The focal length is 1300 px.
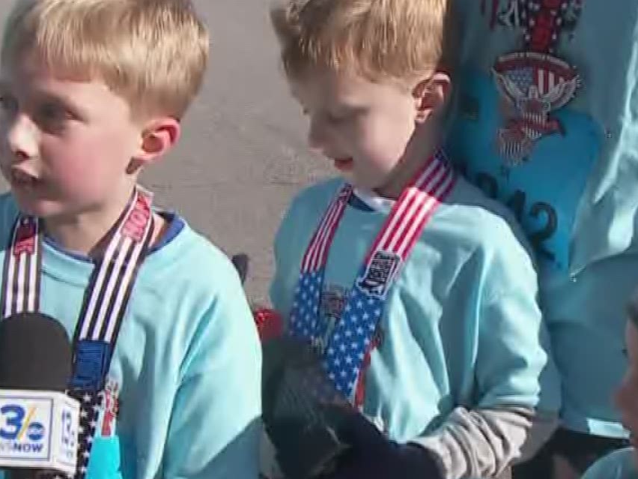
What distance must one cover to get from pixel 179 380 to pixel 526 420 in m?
0.54

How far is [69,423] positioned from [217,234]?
510 centimetres

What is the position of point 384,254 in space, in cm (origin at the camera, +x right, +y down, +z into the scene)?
(10, 2, 202)

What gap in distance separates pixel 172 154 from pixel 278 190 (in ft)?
4.12

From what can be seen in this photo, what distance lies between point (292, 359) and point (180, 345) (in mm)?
217

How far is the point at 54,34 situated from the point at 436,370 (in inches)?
30.4

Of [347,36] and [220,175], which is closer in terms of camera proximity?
[347,36]

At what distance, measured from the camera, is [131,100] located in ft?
6.06

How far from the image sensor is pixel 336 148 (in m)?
2.08

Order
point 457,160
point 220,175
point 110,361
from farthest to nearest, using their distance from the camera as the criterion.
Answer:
1. point 220,175
2. point 457,160
3. point 110,361

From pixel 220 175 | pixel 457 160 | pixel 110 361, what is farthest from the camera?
pixel 220 175

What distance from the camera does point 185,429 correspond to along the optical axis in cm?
181

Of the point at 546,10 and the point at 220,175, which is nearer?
the point at 546,10

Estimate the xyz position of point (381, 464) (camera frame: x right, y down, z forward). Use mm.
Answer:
(89, 319, 1841)

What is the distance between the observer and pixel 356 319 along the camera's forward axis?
2012 millimetres

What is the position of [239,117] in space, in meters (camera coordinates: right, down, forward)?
(-0.62, -0.96, 10.22)

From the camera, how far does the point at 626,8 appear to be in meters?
1.88

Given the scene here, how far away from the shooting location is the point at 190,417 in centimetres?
181

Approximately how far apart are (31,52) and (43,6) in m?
0.07

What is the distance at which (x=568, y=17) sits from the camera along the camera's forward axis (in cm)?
194

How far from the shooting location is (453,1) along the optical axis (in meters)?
2.09

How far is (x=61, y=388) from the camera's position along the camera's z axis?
5.40ft
